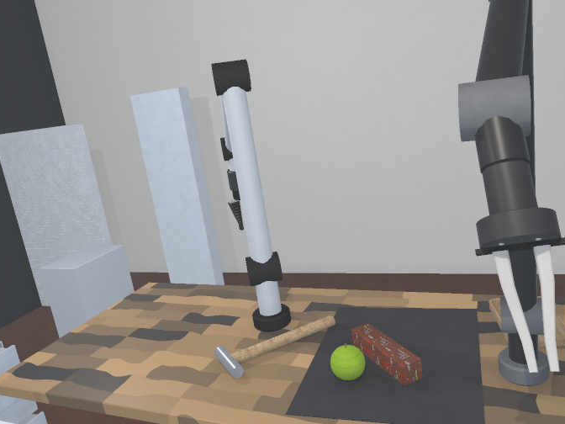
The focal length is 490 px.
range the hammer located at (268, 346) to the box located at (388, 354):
28.4 centimetres
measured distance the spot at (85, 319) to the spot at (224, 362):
161.0 centimetres
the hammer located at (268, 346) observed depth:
110.5 centimetres
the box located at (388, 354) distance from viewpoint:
95.2 centimetres
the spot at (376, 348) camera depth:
98.5 centimetres
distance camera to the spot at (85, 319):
242.3 centimetres
